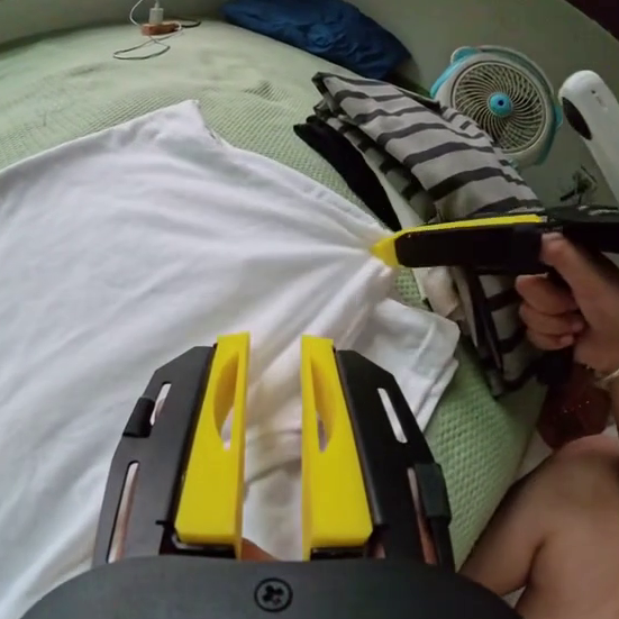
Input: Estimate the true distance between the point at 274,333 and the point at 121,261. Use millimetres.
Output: 138 mm.
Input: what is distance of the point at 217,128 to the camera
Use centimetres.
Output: 39.3 cm.
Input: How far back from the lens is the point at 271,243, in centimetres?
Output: 28.0 cm.
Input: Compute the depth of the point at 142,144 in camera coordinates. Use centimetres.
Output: 32.6 cm.
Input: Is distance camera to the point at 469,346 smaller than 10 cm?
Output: Nope.
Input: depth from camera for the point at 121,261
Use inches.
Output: 9.0 in.
